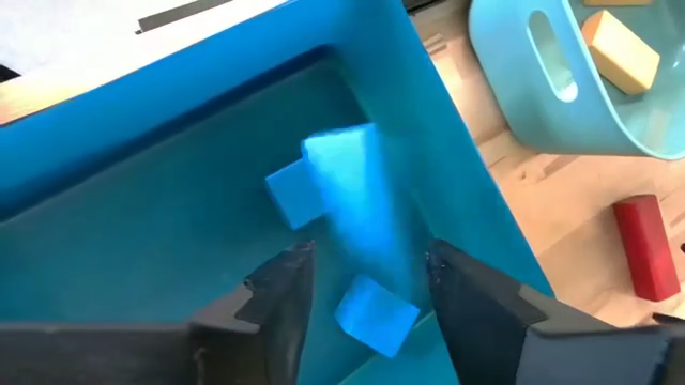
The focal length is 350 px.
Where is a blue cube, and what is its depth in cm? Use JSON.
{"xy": [377, 316], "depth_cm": 17.5}
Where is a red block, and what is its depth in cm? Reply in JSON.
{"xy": [636, 210], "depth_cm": 24.5}
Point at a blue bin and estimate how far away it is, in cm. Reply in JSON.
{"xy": [141, 219], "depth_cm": 17.6}
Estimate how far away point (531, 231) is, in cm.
23.8
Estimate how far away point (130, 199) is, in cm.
17.5
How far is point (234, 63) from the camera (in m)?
0.154
